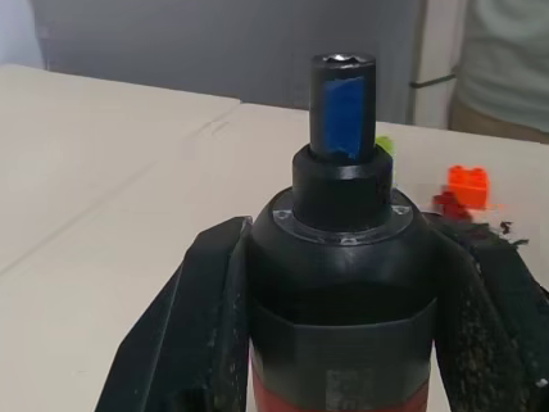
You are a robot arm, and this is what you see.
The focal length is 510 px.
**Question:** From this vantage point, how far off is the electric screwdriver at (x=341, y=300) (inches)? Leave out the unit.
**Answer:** 3.0

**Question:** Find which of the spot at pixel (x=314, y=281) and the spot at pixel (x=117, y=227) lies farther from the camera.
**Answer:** spot at pixel (x=117, y=227)

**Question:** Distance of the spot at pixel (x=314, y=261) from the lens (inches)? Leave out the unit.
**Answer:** 3.1

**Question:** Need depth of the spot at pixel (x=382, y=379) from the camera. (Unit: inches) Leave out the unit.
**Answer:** 3.3

